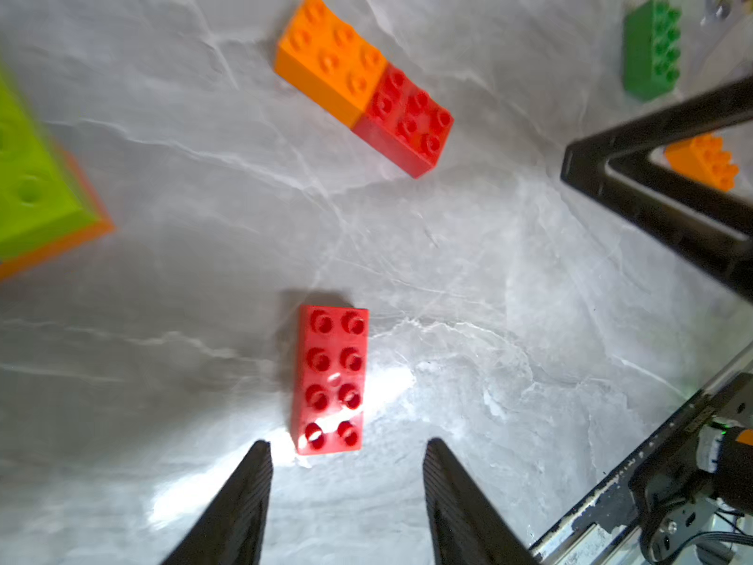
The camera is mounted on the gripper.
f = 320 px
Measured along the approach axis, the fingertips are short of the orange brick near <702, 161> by 22.4 centimeters.
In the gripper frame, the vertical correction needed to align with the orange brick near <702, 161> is 4.9 centimeters up.
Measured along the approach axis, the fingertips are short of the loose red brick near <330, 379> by 5.1 centimeters.
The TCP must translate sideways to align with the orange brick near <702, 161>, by 30.6 centimeters right.
